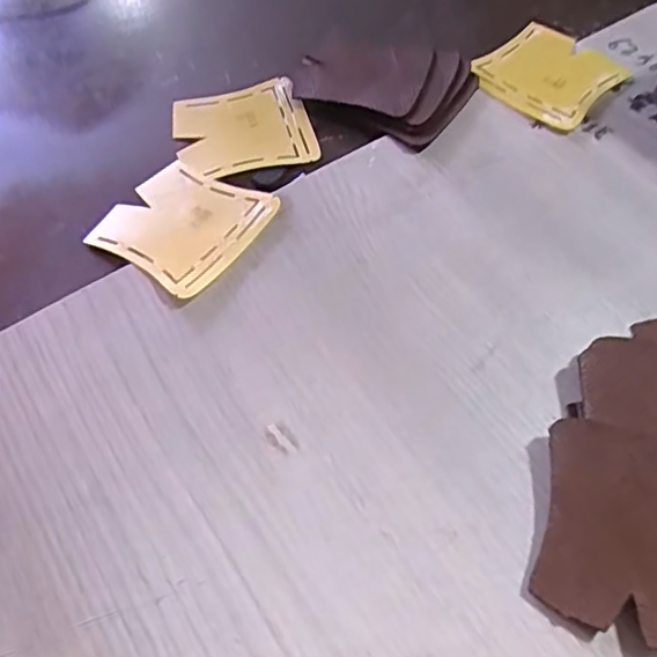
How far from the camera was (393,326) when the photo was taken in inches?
12.38

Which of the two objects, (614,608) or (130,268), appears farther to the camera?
(130,268)

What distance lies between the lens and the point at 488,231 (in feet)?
1.138

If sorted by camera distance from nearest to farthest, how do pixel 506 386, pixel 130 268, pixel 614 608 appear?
pixel 614 608, pixel 506 386, pixel 130 268

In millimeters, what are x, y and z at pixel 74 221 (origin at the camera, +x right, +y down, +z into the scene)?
(-136, -57, 351)

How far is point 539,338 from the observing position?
1.022 ft

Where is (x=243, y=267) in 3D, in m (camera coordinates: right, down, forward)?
(-0.043, -0.031, 0.331)

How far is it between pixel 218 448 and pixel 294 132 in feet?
0.656

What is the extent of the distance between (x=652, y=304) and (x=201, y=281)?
223mm

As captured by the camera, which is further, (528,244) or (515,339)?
(528,244)

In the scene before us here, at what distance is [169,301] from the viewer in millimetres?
318

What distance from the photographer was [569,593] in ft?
0.802

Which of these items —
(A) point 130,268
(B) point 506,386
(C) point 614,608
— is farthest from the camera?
(A) point 130,268

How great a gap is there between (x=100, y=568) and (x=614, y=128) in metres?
0.362

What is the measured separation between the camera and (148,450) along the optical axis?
0.281 meters

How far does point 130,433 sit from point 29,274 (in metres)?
0.113

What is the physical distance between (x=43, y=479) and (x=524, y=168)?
0.294m

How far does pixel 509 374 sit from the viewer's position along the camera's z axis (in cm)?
30.1

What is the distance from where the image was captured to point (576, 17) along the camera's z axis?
0.467 m

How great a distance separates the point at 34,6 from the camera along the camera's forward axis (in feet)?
1.560

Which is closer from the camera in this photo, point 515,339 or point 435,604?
point 435,604

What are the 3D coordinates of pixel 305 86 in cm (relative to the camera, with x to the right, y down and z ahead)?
(-1.4, -15.0, 40.4)

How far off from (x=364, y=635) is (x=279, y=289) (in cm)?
16.1
